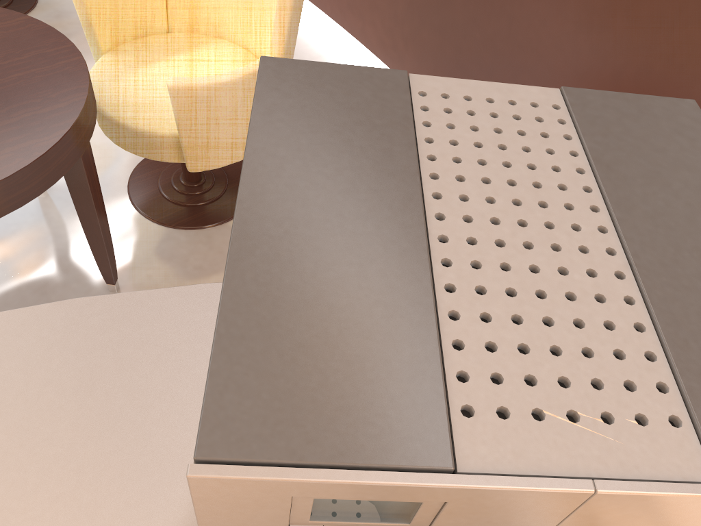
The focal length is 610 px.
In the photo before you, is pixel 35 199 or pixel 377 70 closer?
pixel 377 70

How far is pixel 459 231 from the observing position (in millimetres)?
278

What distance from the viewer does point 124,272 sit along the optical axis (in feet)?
6.62

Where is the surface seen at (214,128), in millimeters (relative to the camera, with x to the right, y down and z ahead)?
(-391, -387, 1747)

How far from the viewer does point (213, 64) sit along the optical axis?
2.05 m

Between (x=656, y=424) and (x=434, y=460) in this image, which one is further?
(x=656, y=424)

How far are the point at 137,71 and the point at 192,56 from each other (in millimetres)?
198

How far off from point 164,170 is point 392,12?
1212mm

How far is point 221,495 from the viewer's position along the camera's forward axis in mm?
203

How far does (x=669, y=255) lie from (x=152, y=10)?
2.15 m

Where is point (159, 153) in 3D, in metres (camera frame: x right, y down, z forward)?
(-0.58, -0.33, 1.85)

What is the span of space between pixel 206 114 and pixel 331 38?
1646 mm

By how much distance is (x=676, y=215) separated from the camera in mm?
301

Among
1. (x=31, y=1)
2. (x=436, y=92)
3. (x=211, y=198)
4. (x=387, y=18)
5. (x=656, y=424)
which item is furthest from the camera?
(x=31, y=1)

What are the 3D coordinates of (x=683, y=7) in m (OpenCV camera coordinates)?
(0.84, -0.64, 1.53)

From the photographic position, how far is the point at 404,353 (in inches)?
9.1

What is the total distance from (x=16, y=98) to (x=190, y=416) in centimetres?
125

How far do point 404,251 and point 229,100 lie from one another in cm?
154

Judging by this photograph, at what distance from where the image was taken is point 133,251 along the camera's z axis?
2.08 m

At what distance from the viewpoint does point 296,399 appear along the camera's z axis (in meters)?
0.21

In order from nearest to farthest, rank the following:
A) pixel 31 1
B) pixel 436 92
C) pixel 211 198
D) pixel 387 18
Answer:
pixel 436 92
pixel 211 198
pixel 387 18
pixel 31 1

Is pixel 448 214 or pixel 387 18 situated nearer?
pixel 448 214

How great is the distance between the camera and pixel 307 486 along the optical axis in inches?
7.8
